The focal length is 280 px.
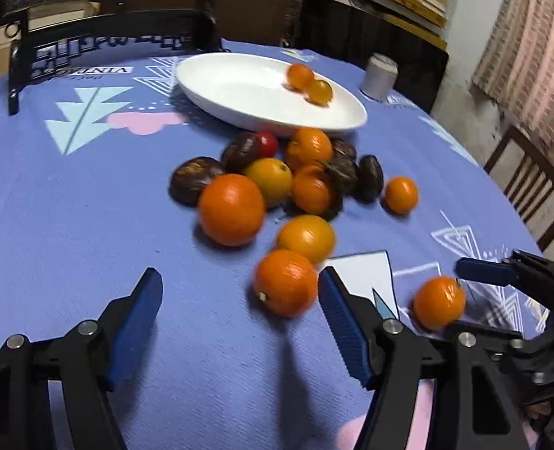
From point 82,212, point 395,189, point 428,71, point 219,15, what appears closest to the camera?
point 82,212

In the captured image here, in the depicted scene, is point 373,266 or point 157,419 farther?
point 373,266

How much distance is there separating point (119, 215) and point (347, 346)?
0.543 ft

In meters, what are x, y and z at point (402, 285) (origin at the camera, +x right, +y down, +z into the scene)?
(0.101, 0.049, 0.201)

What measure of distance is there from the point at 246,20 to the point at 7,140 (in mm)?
1109

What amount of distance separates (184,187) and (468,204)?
1.196 feet

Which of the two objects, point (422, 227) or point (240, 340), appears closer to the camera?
point (240, 340)

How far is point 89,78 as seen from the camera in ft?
0.972

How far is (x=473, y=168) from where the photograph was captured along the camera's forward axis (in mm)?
408

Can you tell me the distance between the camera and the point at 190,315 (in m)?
0.144

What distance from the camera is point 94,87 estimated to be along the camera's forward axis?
280 mm

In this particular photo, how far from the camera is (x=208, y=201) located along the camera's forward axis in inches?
6.26

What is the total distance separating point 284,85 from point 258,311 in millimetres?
359

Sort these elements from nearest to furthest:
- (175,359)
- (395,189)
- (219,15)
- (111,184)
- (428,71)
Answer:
(175,359)
(111,184)
(395,189)
(219,15)
(428,71)

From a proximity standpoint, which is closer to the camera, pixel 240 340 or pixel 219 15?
pixel 240 340

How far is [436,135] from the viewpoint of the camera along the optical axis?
45.4 centimetres

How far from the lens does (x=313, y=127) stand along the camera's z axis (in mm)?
246

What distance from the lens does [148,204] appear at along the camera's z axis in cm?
18.6

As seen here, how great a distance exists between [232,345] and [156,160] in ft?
0.544

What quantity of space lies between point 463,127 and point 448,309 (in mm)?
1628

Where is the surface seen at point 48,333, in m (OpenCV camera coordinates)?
(-0.121, 0.064, 0.104)

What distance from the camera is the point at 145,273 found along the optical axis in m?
0.106

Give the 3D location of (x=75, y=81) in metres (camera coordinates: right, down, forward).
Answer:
(-0.288, -0.205, 0.282)
